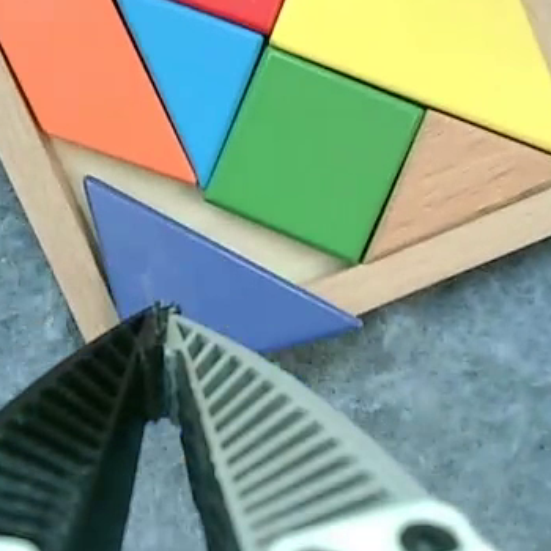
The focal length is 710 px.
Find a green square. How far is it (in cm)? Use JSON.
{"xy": [314, 155], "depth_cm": 14.7}
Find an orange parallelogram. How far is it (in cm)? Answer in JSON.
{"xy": [71, 51], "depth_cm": 15.0}
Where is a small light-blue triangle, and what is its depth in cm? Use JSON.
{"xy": [197, 68], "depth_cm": 14.8}
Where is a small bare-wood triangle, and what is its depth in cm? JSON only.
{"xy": [465, 178], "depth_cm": 14.5}
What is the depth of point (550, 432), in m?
0.159
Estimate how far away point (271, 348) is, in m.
0.149
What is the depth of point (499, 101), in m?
0.144
